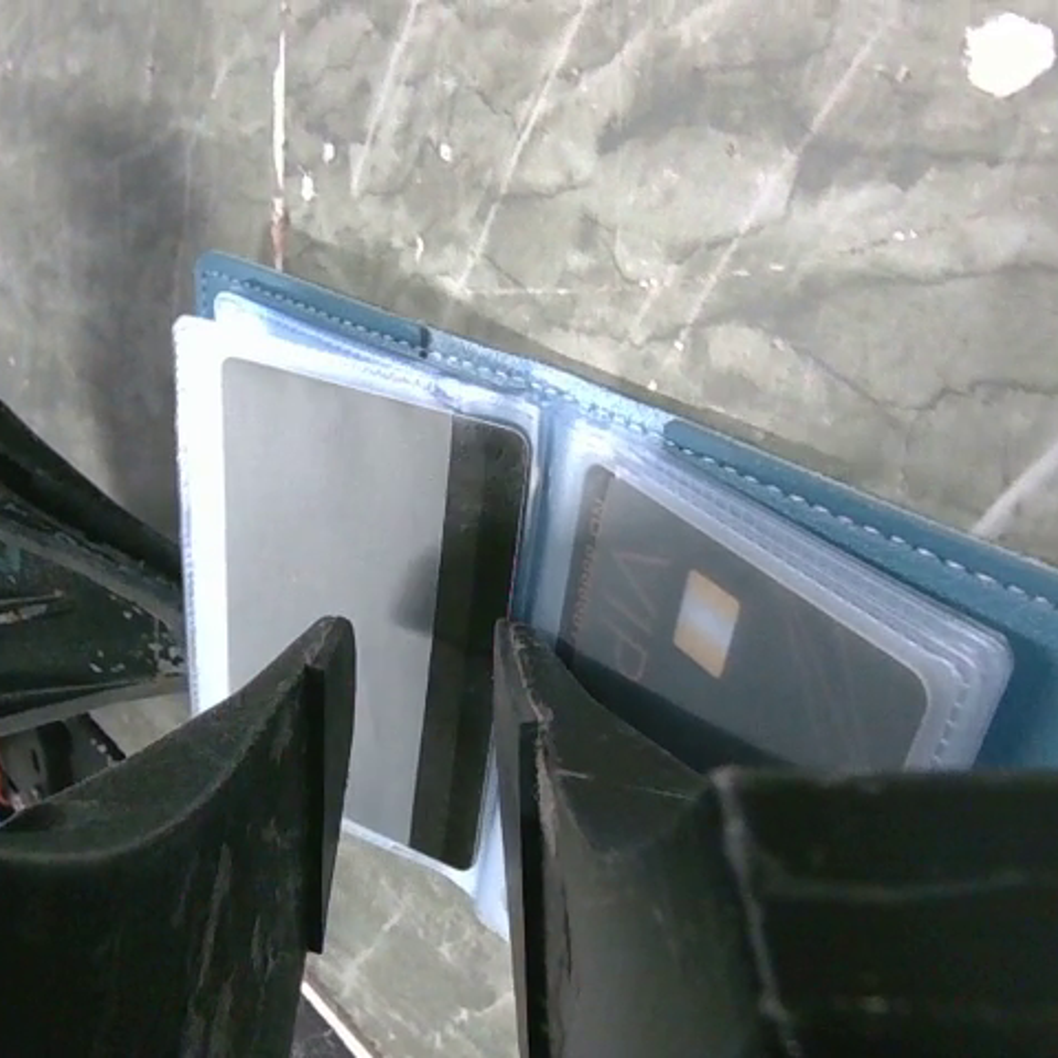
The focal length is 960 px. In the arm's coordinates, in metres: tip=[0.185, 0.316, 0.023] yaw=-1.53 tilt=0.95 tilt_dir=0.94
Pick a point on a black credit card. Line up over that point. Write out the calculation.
Black credit card: at (732, 671)
Going straight down, the gripper lands at: (452, 633)
Gap right in the picture ≈ 0.047 m
Gap up in the picture ≈ 0.010 m (as if seen from straight overhead; perspective puts the point's pixel below the landing spot)
Picture right, in the arm's axes = (cos(yaw), sin(yaw)) = (cos(-1.53), sin(-1.53)) = (0.041, -0.999)
Picture up, in the arm's axes = (-sin(yaw), cos(yaw)) = (0.999, 0.041)
Move = gap right × picture right + gap up × picture up = 0.047 × (0.041, -0.999) + 0.010 × (0.999, 0.041) = (0.012, -0.047) m
Target = tip + move = (0.185, 0.316) + (0.012, -0.047) = (0.197, 0.269) m
Length of the move = √(0.012² + (-0.047)²) = 0.049 m
Lined up before the move (within 0.02 m)? 0.049 ≥ 0.02, so no
